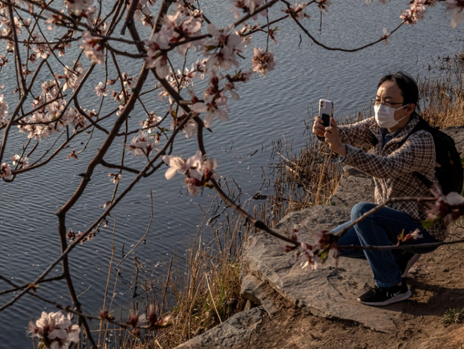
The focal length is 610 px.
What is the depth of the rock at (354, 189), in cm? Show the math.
Edges: (329, 199), (373, 199)
Physical span ≈ 36.9 cm
Span in pixels = 373 - 329 = 44 px
Depth = focal length * physical span / span in pixels = 610 * 36.9 / 44 = 511.6 cm
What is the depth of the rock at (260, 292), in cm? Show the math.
Edges: (241, 282), (277, 307)
Physical span ≈ 26.6 cm
Span in pixels = sqrt((277 - 241)^2 + (307 - 282)^2) = 44 px
Depth = focal length * physical span / span in pixels = 610 * 26.6 / 44 = 368.8 cm
